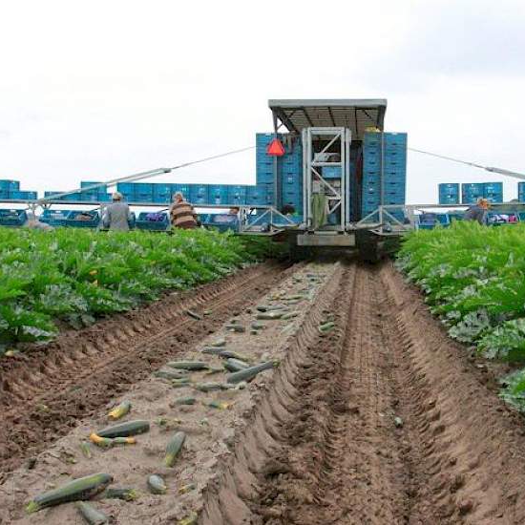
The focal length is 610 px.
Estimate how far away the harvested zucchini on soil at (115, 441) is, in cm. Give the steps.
Opposite edges: (88, 438), (136, 442)
True size ≈ 25.0 cm
Apparent size = √((136 − 88)² + (442 − 438)²) = 48 px
Depth = focal length × true size ÷ apparent size = 610 × 25.0 ÷ 48 = 317.7 cm
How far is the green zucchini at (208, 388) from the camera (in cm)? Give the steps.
Opposite edges: (195, 389), (223, 385)
True size ≈ 19.7 cm
Apparent size = √((223 − 195)² + (389 − 385)²) = 28 px
Depth = focal length × true size ÷ apparent size = 610 × 19.7 ÷ 28 = 429.2 cm
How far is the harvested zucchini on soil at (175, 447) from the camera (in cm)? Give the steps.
Opposite edges: (181, 431), (166, 466)
True size ≈ 19.0 cm
Apparent size = √((181 − 166)² + (466 − 431)²) = 38 px
Depth = focal length × true size ÷ apparent size = 610 × 19.0 ÷ 38 = 305.0 cm
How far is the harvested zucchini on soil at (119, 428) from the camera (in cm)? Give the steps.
Opposite edges: (95, 433), (150, 424)
True size ≈ 30.5 cm
Apparent size = √((150 − 95)² + (433 − 424)²) = 56 px
Depth = focal length × true size ÷ apparent size = 610 × 30.5 ÷ 56 = 332.2 cm
